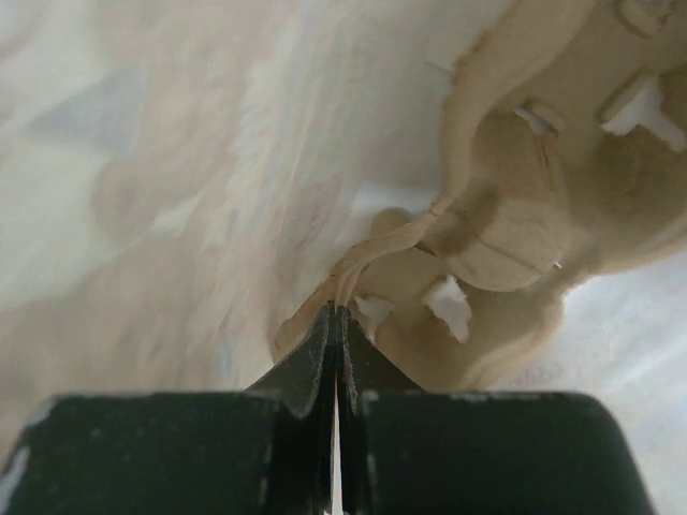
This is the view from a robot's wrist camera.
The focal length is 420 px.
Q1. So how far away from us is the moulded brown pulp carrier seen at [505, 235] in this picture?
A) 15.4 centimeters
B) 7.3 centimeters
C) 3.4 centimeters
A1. A

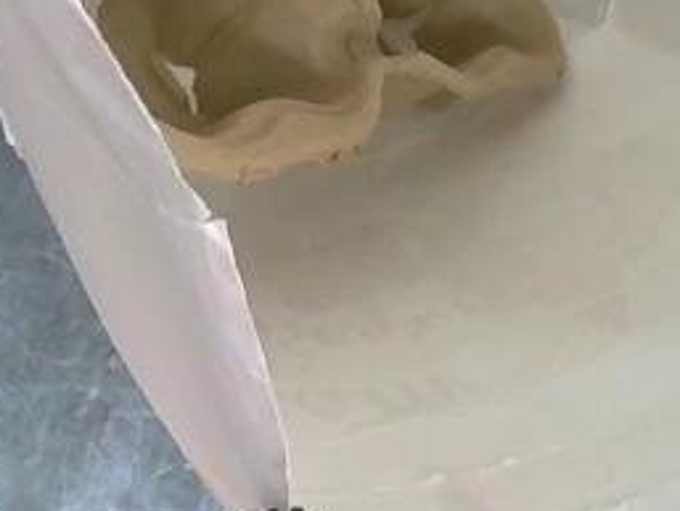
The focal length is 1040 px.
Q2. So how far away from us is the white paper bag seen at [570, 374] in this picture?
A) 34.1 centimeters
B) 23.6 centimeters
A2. B

